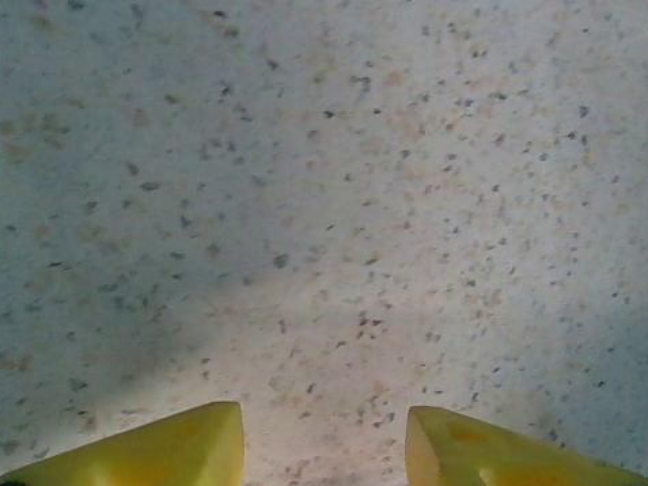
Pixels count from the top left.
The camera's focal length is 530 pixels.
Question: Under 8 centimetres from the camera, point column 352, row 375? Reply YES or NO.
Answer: NO.

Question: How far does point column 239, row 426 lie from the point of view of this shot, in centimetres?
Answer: It's about 8.9 centimetres away.

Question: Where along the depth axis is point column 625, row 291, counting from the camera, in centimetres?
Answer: It's 18.9 centimetres away.

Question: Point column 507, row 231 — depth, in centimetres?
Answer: That's 15.1 centimetres.

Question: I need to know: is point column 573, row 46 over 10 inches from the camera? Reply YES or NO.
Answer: NO.

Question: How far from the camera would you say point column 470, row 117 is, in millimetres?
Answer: Point column 470, row 117 sits about 138 millimetres away.

